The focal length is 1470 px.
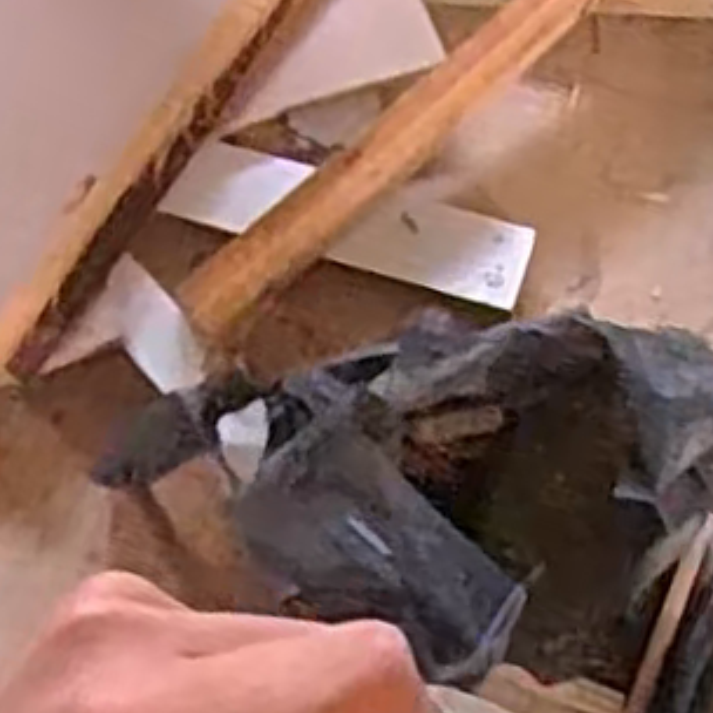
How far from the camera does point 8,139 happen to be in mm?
776

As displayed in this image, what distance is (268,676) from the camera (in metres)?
0.257

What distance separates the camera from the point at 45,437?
2.371ft

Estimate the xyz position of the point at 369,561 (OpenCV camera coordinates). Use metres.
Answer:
(0.005, 0.077, 0.562)

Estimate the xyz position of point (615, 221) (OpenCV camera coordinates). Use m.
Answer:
(0.138, -0.072, 0.772)

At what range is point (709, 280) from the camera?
2.489 ft

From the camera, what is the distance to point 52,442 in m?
0.724

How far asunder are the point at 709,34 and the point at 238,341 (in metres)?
0.323

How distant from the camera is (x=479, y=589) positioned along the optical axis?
1.784 feet

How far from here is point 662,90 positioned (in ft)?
2.629

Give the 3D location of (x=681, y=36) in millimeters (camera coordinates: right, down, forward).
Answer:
(182, -180, 807)

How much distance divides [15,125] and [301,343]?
193mm

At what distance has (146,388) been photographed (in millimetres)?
726

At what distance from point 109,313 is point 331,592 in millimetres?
218

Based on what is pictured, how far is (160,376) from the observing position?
72.7cm

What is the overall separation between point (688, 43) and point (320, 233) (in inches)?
9.76

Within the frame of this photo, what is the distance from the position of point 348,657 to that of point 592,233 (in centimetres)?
53.8

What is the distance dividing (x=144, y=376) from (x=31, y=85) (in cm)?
17.4
